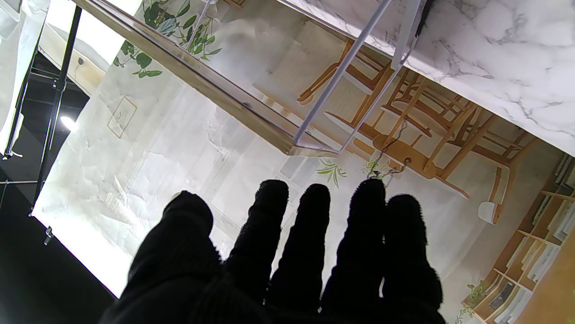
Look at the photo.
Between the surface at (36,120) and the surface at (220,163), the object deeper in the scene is the surface at (36,120).
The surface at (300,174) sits 27 in from the camera.
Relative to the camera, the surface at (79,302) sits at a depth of 88 in.
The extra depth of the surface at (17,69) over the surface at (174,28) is 9 in.
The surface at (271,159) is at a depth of 27 in.
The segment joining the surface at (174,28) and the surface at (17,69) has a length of 32 in.
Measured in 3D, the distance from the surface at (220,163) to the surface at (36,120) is 132 in.
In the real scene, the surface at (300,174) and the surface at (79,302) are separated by 109 in, point to point.
